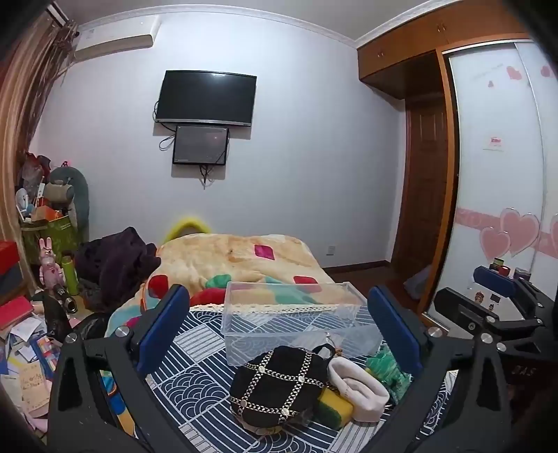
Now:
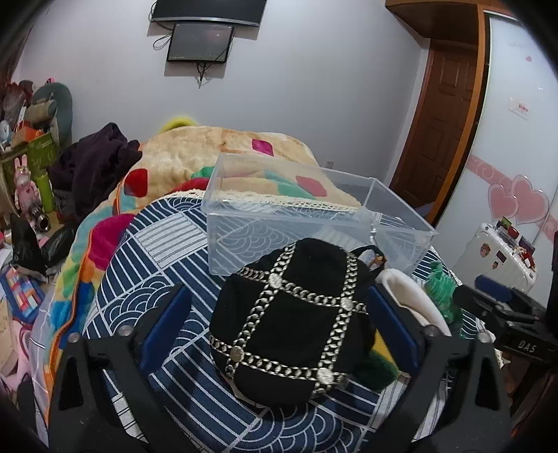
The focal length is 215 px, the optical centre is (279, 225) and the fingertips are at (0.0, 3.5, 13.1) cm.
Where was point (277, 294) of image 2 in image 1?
[263, 375]
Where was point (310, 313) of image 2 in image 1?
[281, 384]
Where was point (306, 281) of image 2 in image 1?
[279, 368]
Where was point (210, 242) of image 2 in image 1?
[227, 346]
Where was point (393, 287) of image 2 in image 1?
[336, 368]
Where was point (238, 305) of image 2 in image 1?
[243, 381]
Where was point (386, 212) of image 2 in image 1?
[362, 305]
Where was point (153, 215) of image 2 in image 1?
[184, 325]
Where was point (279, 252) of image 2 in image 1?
[264, 354]
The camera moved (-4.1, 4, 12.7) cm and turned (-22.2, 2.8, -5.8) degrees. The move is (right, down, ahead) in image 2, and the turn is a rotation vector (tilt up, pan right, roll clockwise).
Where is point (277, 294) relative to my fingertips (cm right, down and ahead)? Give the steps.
Match in image 1: (263, 375)
Lens distortion: too large to triangulate
Depth ≈ 11.8 cm
Right of the camera ≈ -0.1 cm
Down from the camera ≈ 4.0 cm
From the fingertips = (right, down, depth) − fingertips = (-0.1, 4.0, 11.8) − (0.0, 3.5, 13.1) = (-0.1, 0.5, -1.3) cm
Between the fingers? yes
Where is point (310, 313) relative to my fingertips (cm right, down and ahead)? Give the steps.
Match in image 1: (281, 384)
Lens distortion: too large to triangulate
Depth ≈ 11.3 cm
Right of the camera ≈ 1.8 cm
Down from the camera ≈ 5.0 cm
From the fingertips = (right, down, depth) − fingertips = (1.8, 5.0, 11.3) − (0.0, 3.5, 13.1) = (1.8, 1.5, -1.8) cm
Between the fingers? yes
